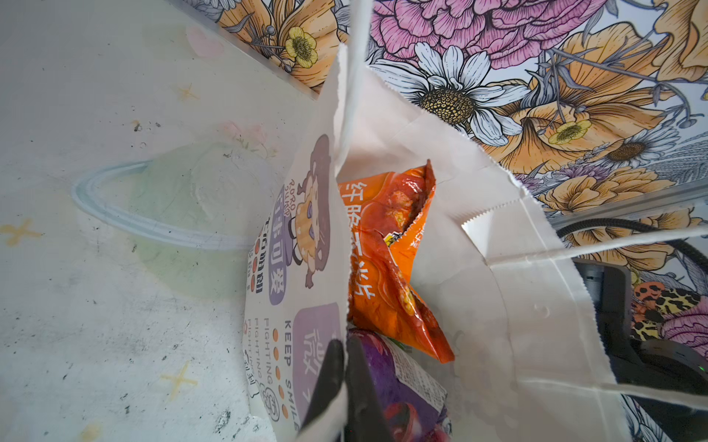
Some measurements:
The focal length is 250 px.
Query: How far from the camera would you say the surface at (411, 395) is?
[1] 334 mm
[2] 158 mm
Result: 2
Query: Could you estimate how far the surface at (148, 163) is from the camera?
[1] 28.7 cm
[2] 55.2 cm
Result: 1
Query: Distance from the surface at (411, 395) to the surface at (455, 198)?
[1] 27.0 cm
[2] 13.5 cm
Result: 2
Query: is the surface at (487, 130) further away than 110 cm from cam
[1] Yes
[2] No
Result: 2
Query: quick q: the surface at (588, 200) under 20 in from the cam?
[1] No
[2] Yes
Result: 1
